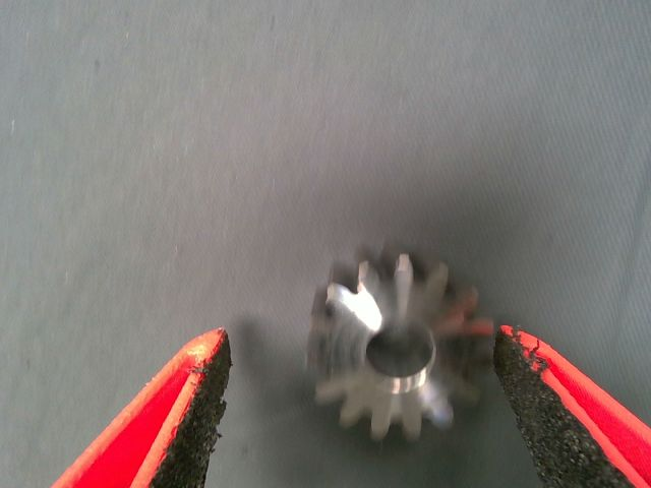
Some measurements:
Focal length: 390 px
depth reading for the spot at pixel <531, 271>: 107 mm
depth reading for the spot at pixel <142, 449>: 64 mm
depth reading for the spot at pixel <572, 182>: 102 mm
